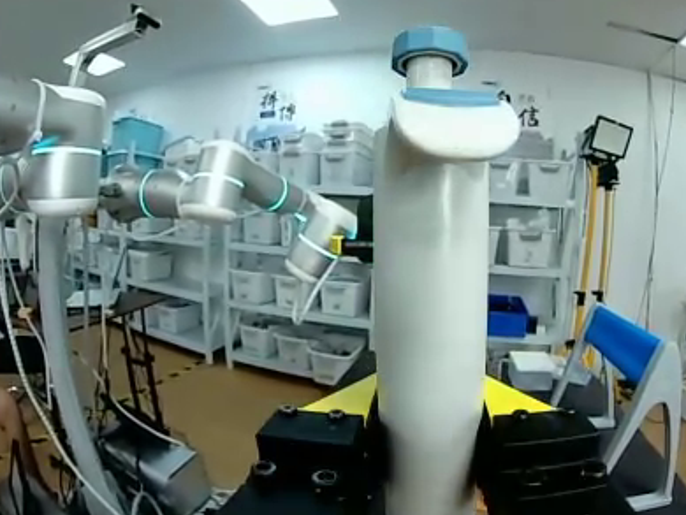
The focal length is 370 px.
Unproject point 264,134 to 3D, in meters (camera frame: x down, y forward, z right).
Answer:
(-1.063, 3.125, -0.729)

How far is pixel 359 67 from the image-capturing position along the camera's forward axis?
2813 millimetres

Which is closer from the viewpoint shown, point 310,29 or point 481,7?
point 481,7

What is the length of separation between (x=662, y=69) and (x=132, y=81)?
5.39 meters

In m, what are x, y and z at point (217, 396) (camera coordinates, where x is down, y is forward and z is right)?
(0.902, 2.253, -0.873)

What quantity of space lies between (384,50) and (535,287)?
2266mm

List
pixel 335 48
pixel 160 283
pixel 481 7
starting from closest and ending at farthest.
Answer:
pixel 481 7
pixel 335 48
pixel 160 283

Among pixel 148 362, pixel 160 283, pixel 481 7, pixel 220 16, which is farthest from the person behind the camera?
pixel 160 283

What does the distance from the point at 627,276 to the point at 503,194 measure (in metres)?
1.28

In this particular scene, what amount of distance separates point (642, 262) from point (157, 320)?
13.587 feet

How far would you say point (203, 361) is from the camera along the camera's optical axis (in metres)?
2.83

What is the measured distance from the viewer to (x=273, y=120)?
3.09 metres

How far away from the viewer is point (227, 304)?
105.40 inches

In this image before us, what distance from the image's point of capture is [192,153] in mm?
2789

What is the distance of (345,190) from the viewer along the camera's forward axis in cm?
232.9

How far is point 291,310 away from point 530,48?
2644mm

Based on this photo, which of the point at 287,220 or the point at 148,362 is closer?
the point at 148,362

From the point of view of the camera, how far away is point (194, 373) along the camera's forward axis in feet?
8.44

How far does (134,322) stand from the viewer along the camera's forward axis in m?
3.22

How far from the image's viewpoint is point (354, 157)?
2.30 meters

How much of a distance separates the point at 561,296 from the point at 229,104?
3.32 metres

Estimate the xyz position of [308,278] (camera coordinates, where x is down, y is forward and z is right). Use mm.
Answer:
(43, 765, -72)

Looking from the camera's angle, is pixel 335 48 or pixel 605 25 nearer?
pixel 605 25
